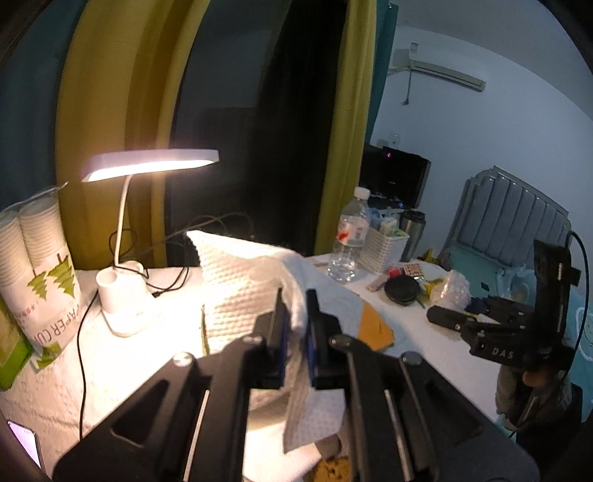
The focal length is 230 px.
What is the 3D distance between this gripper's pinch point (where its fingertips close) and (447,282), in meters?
0.187

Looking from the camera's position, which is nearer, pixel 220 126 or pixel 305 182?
pixel 220 126

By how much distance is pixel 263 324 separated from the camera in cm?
9.5

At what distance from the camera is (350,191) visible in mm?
1169

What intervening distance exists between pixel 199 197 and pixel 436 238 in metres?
2.123

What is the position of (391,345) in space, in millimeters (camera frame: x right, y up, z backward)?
(146, -158, -290)

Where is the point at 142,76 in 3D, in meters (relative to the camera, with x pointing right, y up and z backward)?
(-0.338, 0.361, -0.320)

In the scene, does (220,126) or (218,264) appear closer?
(218,264)

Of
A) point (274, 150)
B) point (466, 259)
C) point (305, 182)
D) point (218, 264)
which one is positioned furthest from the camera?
point (466, 259)

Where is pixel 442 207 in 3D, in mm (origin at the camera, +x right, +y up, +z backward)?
(1431, 307, -1840)

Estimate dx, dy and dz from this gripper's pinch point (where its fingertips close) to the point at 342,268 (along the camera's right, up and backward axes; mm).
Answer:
(110, -31, -378)

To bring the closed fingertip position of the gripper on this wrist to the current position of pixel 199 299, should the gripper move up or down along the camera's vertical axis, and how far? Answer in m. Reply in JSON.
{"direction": "down", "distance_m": 0.077}

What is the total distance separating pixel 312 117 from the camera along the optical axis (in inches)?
39.70

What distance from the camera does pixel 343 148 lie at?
0.995 meters

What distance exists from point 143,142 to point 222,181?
431mm

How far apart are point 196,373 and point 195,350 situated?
276mm

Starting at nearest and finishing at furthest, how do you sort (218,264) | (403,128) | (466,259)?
(218,264) < (466,259) < (403,128)

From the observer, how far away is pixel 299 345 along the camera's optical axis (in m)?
0.102

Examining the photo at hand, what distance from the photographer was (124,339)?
251mm

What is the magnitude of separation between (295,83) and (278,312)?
108.7 centimetres

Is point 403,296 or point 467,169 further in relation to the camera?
point 467,169

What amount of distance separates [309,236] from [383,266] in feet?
2.196

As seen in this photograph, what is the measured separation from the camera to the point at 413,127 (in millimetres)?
1790

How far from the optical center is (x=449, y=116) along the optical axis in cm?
155.7

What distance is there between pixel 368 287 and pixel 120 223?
0.522m

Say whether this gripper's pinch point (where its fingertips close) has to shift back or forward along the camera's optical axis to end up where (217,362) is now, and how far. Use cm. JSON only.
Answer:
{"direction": "back", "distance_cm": 6.1}

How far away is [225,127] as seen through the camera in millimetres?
731
